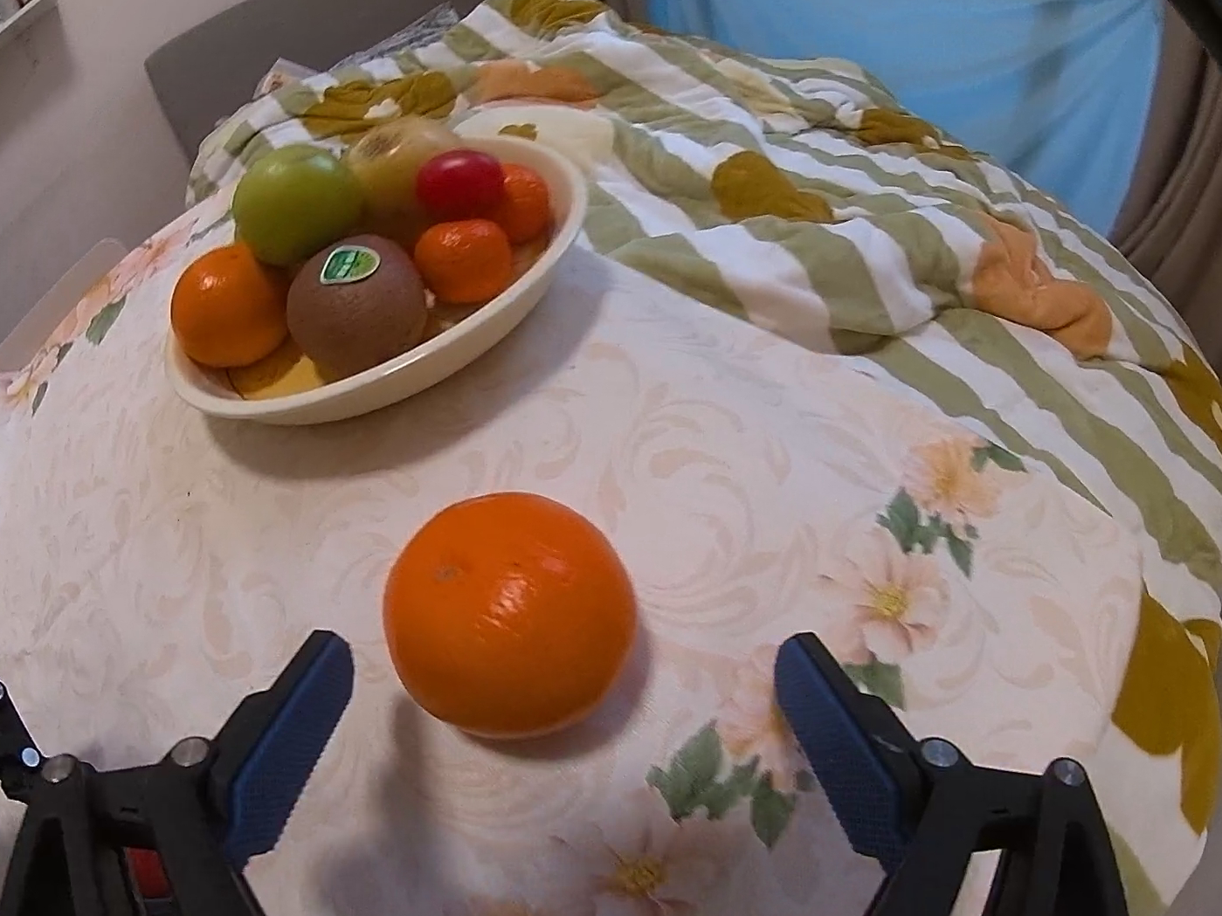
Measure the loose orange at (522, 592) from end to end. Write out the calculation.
Real size ≈ 5.5 cm
Opposite edges: (441, 720), (575, 511)
Size in pixels = √((575 - 441)² + (720 - 511)²) = 248 px
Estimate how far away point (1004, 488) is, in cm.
13.9
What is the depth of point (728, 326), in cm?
21.6
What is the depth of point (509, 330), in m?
0.18
